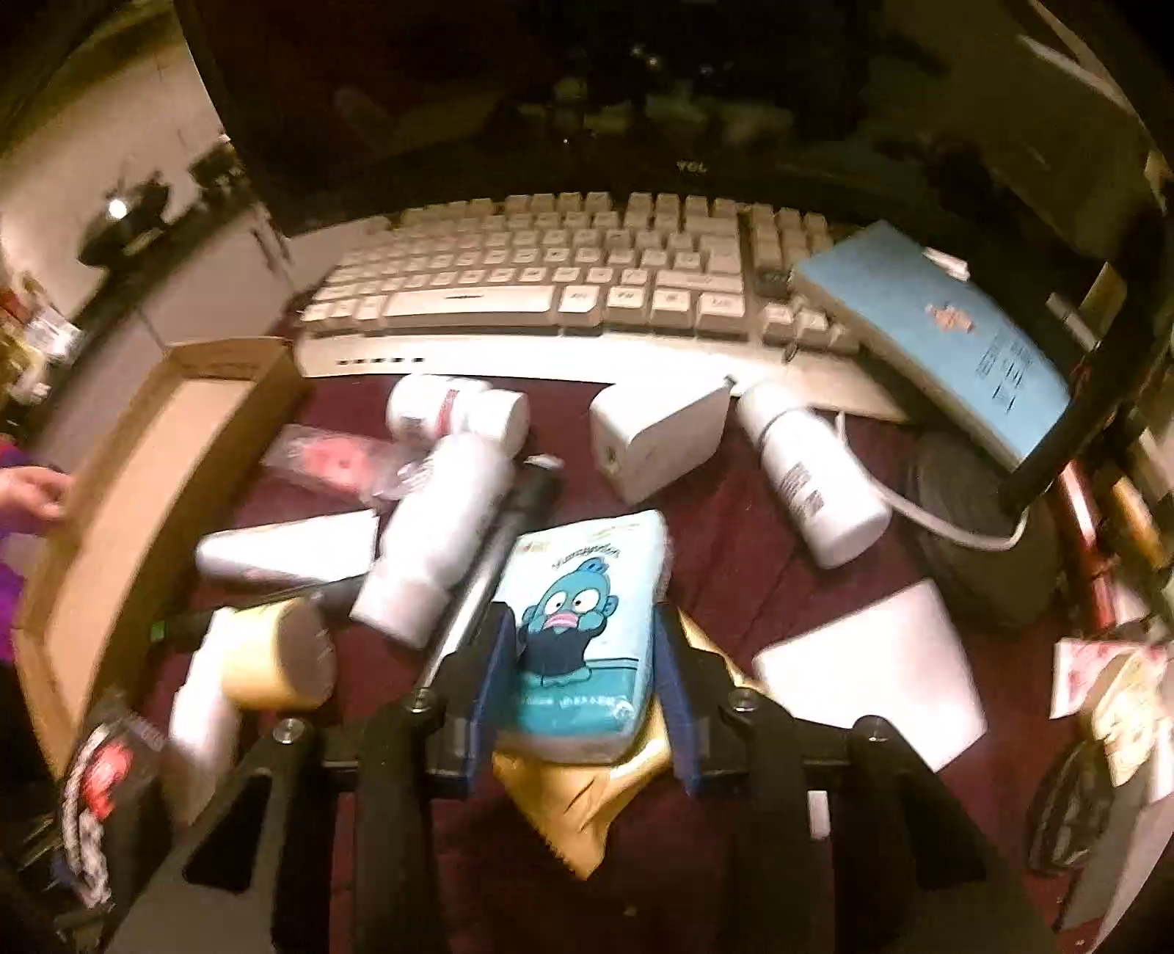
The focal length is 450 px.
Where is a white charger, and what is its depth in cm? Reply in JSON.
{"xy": [660, 439], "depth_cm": 15.6}
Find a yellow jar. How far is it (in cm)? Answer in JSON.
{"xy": [279, 652], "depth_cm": 11.8}
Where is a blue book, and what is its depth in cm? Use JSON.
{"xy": [938, 330], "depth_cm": 16.8}
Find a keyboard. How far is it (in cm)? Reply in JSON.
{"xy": [557, 287], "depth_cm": 22.5}
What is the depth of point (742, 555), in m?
0.163
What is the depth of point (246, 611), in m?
0.127
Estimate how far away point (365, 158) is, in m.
0.238
